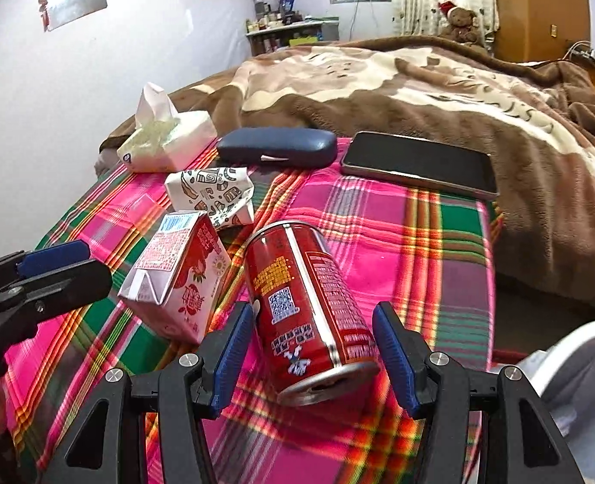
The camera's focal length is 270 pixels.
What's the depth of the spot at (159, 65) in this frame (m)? About 1.196m
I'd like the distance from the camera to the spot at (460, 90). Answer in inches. About 21.6in
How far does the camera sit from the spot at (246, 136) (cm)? About 28.5cm
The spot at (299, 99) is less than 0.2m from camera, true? No
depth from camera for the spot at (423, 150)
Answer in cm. About 23.5cm
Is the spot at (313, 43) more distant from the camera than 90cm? Yes
